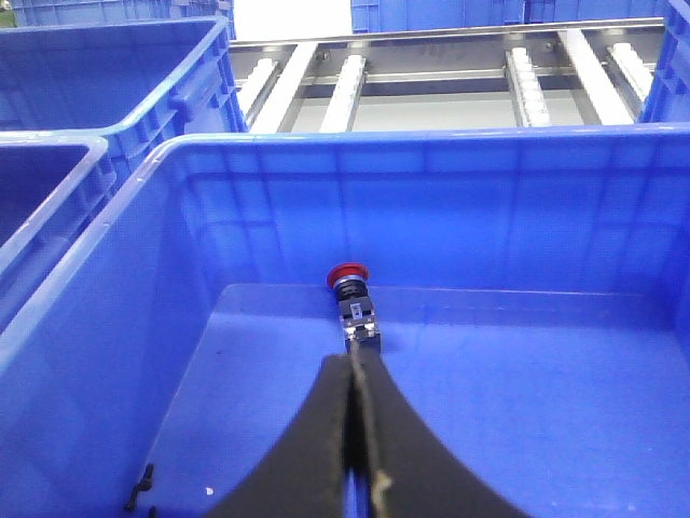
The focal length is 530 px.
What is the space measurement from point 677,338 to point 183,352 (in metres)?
0.402

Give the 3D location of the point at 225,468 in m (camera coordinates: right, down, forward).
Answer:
(-0.083, 0.159, 0.382)

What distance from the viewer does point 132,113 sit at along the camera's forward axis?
0.486 metres

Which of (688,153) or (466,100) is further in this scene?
(466,100)

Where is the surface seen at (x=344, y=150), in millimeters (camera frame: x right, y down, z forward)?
(2, -75, 415)

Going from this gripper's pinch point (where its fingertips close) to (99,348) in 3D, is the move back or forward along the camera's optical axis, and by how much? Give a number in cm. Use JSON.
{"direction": "forward", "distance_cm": 21.9}

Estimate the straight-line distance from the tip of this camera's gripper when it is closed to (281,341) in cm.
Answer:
36.0

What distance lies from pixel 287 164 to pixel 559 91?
69.9 cm

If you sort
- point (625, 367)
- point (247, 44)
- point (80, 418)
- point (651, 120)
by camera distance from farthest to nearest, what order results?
point (247, 44) → point (651, 120) → point (625, 367) → point (80, 418)

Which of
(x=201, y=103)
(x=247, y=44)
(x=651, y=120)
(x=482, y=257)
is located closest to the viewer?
(x=482, y=257)

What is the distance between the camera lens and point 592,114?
758 millimetres

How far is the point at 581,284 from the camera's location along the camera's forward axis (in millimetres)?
471

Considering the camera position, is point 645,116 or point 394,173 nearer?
point 394,173

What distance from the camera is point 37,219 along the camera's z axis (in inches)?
14.34

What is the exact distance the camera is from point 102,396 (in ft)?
1.116

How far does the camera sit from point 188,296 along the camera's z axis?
45.7 centimetres

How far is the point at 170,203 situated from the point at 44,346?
165 millimetres

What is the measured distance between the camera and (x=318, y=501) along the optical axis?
2.52 inches

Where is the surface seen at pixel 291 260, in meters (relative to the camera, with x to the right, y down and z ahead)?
(-0.047, 0.013, 0.498)

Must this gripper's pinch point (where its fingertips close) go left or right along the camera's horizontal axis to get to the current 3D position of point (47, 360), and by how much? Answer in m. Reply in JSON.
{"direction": "left", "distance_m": 0.163}

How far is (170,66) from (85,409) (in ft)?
1.792

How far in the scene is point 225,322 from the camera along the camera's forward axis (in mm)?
490

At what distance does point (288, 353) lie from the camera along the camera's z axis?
1.503ft

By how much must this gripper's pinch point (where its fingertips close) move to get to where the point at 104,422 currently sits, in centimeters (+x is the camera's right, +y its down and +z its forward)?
(-15.5, 8.0, 22.5)

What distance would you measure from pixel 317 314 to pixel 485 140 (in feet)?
0.697

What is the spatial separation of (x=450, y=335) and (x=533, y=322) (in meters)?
0.072

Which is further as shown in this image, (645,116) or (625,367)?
(645,116)
